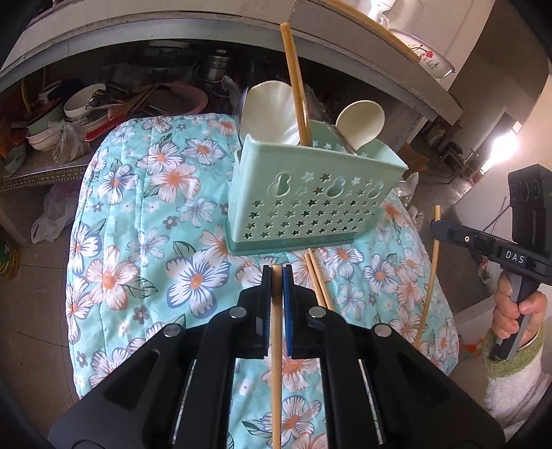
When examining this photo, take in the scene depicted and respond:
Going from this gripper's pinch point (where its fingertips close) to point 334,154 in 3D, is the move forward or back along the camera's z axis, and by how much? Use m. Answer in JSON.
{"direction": "forward", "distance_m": 0.037}

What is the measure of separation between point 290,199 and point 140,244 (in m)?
0.17

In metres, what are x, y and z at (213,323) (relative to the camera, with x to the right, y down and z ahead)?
(-0.025, 0.040, 0.072)

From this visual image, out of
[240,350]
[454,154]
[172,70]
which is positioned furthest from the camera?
[454,154]

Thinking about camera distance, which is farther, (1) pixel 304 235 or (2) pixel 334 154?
(1) pixel 304 235

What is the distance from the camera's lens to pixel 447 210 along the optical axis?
1.91 metres

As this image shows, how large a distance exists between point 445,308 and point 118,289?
501mm

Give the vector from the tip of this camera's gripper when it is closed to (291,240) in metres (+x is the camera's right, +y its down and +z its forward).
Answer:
(0.016, -0.010, 0.123)

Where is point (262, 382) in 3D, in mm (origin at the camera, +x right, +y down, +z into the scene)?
(-15, 162, 164)

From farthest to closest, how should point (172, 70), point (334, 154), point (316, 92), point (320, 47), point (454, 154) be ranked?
point (454, 154) → point (316, 92) → point (172, 70) → point (320, 47) → point (334, 154)

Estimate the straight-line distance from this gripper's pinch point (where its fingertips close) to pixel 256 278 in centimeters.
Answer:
10.7

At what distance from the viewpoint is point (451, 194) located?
7.353 feet

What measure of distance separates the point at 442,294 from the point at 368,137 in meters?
0.33

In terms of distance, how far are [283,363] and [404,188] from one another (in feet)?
2.74

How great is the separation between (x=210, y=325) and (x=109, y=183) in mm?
275

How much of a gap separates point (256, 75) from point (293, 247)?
0.60 m

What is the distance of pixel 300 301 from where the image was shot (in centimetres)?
9.1

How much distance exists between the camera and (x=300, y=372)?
7.13 inches

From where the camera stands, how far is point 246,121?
0.18m

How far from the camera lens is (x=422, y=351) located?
0.738 feet

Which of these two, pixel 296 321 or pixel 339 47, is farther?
pixel 339 47

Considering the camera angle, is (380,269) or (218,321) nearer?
(218,321)

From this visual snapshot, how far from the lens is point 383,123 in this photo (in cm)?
19.9

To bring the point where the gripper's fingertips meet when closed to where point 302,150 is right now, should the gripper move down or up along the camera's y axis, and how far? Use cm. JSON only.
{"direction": "up", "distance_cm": 8.7}

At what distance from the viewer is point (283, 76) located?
52.8 cm

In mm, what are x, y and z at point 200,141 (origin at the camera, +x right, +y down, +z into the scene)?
(-126, -127, 313)

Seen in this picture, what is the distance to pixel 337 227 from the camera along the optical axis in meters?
0.27
